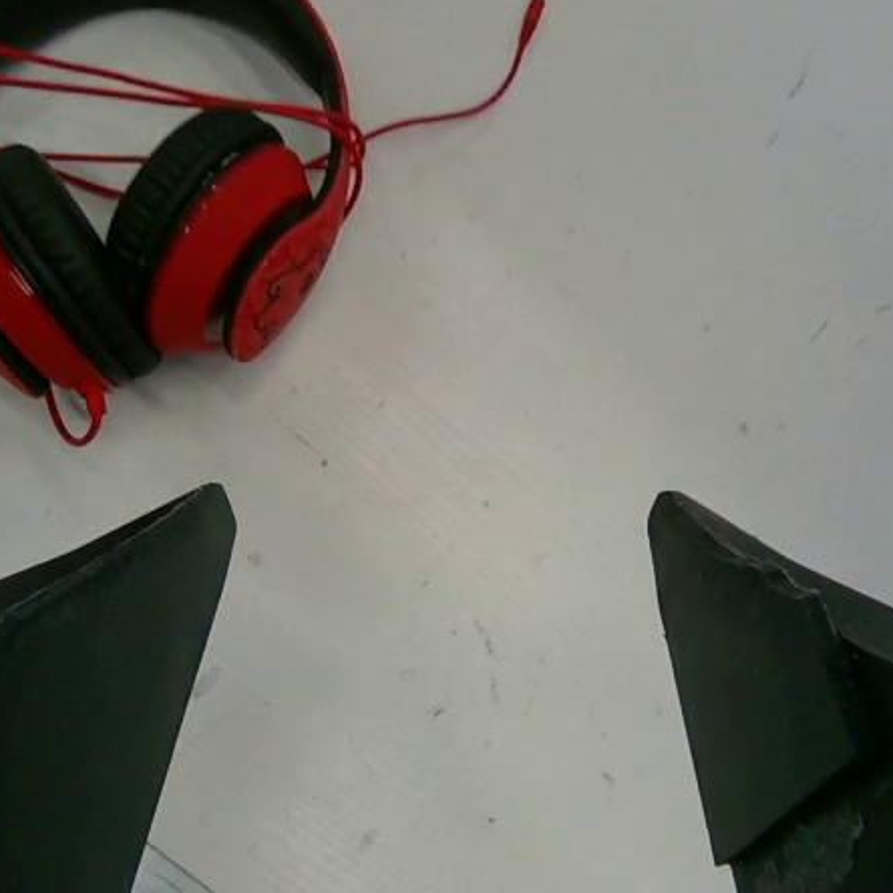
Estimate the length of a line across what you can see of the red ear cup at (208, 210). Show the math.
Physical size ≈ 7.1 cm
Edge pixels: (142, 304), (269, 125)
Apparent size = √((269 − 142)² + (304 − 125)²) = 219 px
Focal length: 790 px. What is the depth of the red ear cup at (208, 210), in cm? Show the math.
Distance = focal length × physical size ÷ apparent size = 790 × 7.1 ÷ 219 = 25.6 cm
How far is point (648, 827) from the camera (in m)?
0.341
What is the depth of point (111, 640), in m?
0.100
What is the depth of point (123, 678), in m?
0.104
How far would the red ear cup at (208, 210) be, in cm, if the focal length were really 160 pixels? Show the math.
Distance = focal length × physical size ÷ apparent size = 160 × 7.1 ÷ 219 = 5.2 cm
